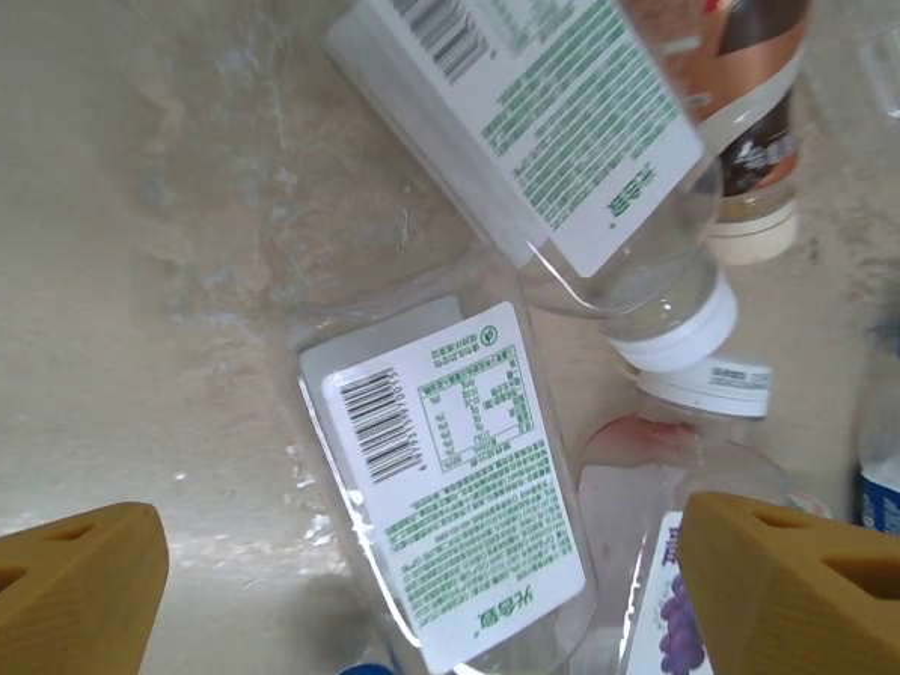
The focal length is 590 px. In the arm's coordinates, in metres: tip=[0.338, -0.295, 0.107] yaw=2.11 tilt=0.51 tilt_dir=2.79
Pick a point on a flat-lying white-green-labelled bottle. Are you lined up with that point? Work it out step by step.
Flat-lying white-green-labelled bottle: pixel (448, 502)
Spot straight below the gripper: (335, 429)
Gap right in the image ≈ 0.030 m
Gap up in the image ≈ -0.024 m
Image right, in the arm's axes = (cos(yaw), sin(yaw)) = (cos(2.11), sin(2.11)) = (-0.513, 0.858)
Image up, in the arm's axes = (-sin(yaw), cos(yaw)) = (-0.858, -0.513)
Move = gap right * image right + gap up * image up = 0.030 * (-0.513, 0.858) + (-0.024) * (-0.858, -0.513) = (0.005, 0.038) m
Goal = tip + move = (0.338, -0.295) + (0.005, 0.038) = (0.343, -0.257) m
Length of the move = sqrt(0.005^2 + 0.038^2) = 0.038 m
Lined up (within 0.02 m)? 0.038 >= 0.02, so no
